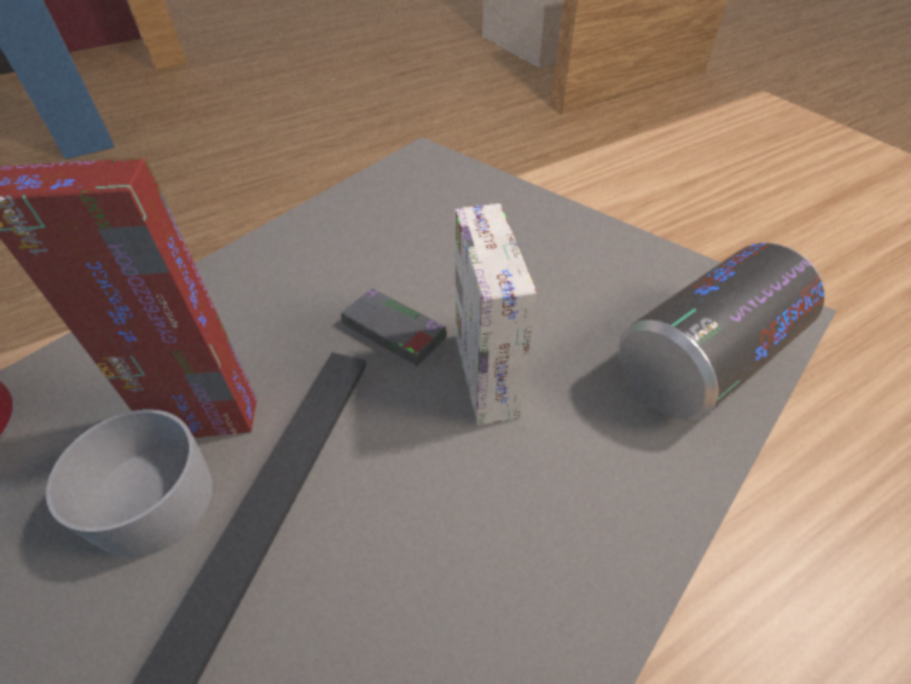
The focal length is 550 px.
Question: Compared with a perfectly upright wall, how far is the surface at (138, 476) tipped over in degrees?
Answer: 90°

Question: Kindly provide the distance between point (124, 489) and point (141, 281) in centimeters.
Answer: 13.1 cm

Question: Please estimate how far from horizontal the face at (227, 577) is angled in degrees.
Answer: 0°

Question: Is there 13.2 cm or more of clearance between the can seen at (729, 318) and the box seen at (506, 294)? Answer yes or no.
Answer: No

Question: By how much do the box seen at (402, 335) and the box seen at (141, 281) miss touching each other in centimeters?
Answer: 8.1 cm

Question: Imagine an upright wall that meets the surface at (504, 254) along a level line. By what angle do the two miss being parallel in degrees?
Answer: 90°

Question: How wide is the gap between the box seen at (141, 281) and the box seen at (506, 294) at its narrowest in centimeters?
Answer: 13.4 cm

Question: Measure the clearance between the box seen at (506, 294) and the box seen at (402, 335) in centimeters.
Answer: 0.6 cm

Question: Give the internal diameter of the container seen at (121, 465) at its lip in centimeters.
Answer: 6.4 cm

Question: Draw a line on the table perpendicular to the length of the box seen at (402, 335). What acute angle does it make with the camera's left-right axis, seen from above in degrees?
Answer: 53°

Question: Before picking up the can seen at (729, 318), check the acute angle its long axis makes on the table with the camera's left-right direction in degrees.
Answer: 38°

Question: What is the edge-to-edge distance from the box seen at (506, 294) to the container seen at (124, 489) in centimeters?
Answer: 15.2 cm

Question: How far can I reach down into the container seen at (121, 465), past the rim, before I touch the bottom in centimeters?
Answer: 3.2 cm

